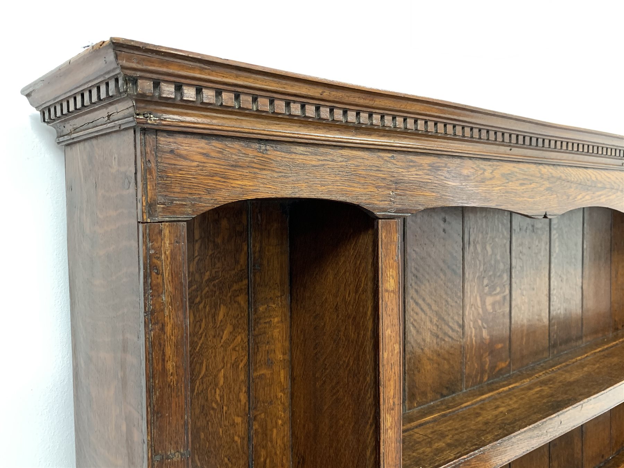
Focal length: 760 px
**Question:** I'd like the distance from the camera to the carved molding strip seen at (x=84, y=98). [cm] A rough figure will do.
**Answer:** 94

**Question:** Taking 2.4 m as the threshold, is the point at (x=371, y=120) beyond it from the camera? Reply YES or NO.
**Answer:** NO

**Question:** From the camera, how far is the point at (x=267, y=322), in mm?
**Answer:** 1162

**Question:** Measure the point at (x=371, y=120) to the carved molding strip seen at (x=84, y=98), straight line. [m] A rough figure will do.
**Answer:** 0.37

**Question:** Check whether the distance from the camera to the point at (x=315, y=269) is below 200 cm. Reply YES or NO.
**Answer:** YES

